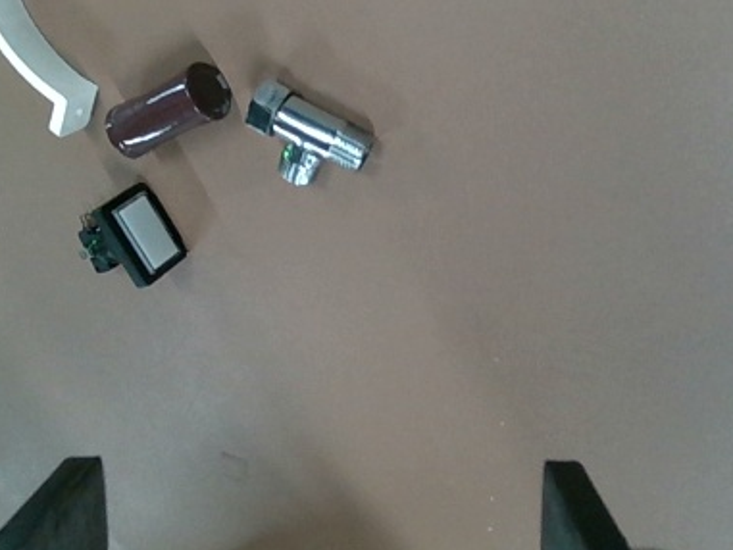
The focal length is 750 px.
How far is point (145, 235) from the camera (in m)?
0.408
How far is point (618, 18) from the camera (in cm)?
28.8
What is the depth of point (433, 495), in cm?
44.7
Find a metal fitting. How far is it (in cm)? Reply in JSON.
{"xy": [312, 131], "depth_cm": 34.2}
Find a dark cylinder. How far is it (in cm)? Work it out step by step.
Pixel: (166, 112)
Edges: (110, 139), (226, 82)
Span in pixels = √((226 − 110)² + (139 − 82)²) = 129 px
Actual span ≈ 6.6 cm
Distance = focal length × actual span / span in pixels = 750 × 6.6 / 129 = 38.4 cm
